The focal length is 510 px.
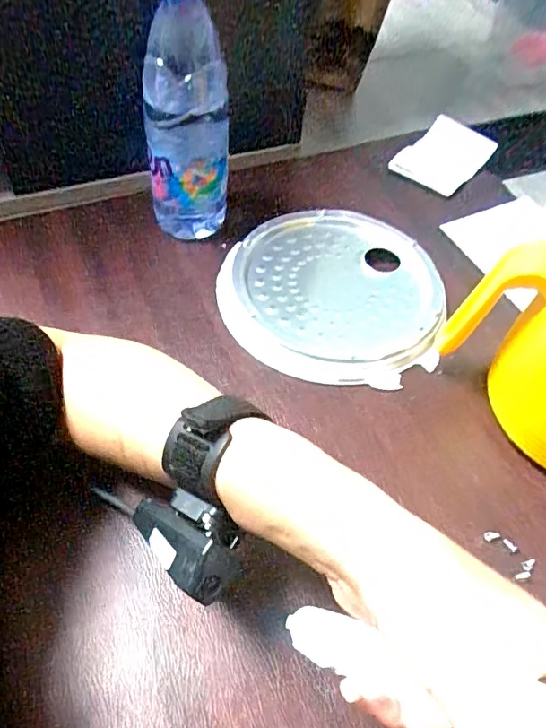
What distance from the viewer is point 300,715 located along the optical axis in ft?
0.880

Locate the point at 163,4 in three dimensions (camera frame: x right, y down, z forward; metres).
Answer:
(-0.080, -0.247, 0.399)

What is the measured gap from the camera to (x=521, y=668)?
176mm

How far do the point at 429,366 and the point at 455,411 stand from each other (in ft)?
0.141

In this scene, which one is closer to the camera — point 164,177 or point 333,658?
point 333,658

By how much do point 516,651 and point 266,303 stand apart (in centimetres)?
32.8

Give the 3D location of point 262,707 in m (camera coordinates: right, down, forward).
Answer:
(-0.005, 0.200, 0.269)

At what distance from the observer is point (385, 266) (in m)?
0.504

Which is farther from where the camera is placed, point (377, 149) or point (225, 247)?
point (377, 149)

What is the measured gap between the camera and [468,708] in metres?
0.170

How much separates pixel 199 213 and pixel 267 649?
0.378m

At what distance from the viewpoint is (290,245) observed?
0.498 m

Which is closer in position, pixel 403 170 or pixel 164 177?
pixel 164 177

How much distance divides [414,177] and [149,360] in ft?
1.396

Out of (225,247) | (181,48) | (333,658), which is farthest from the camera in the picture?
(225,247)

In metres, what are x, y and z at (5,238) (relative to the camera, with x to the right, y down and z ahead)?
(-0.279, -0.129, 0.528)

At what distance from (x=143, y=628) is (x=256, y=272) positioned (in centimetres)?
31.3

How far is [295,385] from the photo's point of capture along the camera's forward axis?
42.6cm

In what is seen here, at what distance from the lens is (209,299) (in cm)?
47.3

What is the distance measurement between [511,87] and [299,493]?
0.734 metres

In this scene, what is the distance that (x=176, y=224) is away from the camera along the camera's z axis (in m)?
0.509

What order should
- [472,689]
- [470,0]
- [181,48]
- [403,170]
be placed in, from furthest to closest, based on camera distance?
[470,0] → [403,170] → [181,48] → [472,689]

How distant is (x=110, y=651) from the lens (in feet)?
0.908
